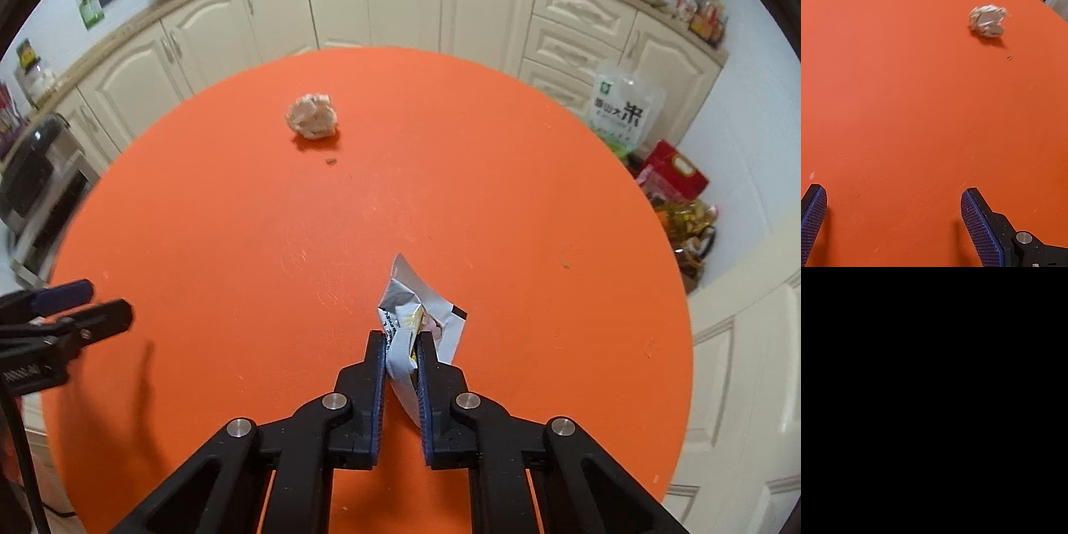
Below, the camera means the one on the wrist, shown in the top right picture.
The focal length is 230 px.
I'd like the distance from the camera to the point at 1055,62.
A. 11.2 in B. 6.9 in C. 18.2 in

A.

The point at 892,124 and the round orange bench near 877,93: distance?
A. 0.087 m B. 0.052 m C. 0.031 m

C.

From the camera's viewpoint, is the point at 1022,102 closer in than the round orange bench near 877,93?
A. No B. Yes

A.

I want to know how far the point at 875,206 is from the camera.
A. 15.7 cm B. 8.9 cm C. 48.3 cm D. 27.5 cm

A.

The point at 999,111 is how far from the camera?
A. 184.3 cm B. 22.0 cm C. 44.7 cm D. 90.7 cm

B.

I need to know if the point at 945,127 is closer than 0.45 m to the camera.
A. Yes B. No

A.

